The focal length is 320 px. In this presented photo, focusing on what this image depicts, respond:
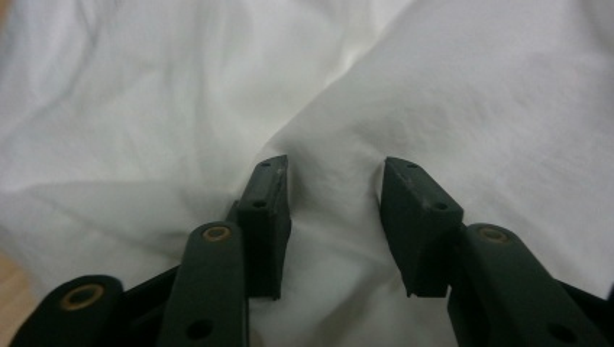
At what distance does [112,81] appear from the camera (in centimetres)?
15.5

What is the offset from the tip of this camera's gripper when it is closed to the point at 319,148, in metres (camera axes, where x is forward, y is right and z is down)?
(0.024, 0.000, -0.006)

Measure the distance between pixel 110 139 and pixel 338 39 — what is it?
0.397ft

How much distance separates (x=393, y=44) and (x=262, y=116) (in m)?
0.078

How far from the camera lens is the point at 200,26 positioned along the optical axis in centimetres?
16.5

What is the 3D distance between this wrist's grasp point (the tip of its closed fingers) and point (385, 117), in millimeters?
51

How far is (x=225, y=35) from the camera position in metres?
0.165

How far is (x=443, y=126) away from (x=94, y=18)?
0.187m

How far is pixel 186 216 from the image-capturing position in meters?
0.124

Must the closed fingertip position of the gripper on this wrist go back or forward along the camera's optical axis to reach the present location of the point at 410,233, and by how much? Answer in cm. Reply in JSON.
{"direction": "back", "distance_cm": 2.2}

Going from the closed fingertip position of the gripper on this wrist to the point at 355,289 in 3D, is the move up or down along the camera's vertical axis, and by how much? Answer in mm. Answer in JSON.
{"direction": "down", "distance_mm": 43}

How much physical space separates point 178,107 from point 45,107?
6.0 centimetres

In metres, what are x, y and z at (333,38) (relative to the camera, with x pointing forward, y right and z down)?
(0.165, 0.014, -0.072)

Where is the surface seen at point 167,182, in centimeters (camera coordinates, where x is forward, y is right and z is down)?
(13.1, -5.9, 0.4)

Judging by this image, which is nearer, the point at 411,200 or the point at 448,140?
the point at 411,200

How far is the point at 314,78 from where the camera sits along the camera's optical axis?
0.527 feet

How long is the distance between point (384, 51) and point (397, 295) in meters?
0.118

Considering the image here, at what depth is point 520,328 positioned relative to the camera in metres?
0.050

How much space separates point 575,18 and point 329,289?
0.610ft

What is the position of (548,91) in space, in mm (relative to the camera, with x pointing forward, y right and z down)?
(151, 116, -40)

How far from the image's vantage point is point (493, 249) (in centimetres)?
6.7

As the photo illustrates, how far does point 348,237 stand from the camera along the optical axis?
119 millimetres

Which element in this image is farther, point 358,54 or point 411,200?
point 358,54

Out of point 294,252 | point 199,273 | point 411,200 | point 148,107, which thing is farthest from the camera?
point 148,107

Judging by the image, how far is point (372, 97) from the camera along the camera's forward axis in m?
0.145

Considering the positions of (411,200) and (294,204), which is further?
(294,204)

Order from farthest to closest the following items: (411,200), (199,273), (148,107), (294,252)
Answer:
(148,107)
(294,252)
(411,200)
(199,273)
